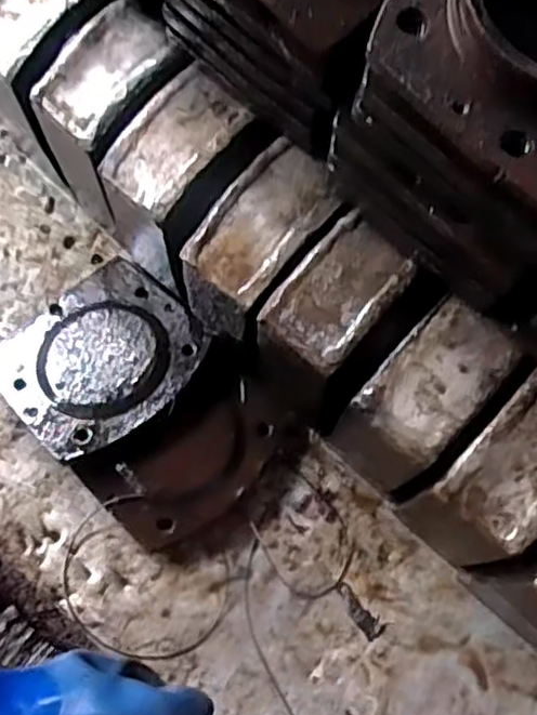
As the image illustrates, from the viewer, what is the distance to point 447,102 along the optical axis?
33.5 cm

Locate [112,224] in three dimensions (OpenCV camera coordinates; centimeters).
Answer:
(-14.4, -12.2, 66.5)

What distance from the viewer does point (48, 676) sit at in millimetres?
365

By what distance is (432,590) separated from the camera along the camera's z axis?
56.5 cm

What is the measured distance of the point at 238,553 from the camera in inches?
22.26

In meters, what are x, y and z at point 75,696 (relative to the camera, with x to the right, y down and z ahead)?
(-0.096, 0.168, 0.355)

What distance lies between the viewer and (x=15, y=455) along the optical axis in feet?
1.90

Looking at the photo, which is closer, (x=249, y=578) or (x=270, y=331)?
(x=270, y=331)

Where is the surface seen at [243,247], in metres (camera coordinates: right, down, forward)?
(-0.016, -0.071, 0.464)

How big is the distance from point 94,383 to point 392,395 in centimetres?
25.2

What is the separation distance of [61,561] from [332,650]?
8.50 inches

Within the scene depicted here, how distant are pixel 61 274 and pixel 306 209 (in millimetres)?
282

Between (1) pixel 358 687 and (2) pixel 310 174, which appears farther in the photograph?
(1) pixel 358 687

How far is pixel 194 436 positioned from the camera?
56.8cm

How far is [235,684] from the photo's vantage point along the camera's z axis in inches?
20.54

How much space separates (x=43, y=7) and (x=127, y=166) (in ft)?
0.46

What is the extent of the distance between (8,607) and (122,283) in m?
0.28

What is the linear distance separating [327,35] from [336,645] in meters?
0.42

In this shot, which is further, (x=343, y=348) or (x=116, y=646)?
(x=116, y=646)

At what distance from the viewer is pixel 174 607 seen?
1.772ft

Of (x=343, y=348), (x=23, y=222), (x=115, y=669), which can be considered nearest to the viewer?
(x=115, y=669)

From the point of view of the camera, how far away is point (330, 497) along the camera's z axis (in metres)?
0.58

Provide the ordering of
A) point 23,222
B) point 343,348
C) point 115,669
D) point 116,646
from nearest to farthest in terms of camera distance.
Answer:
point 115,669 → point 343,348 → point 116,646 → point 23,222
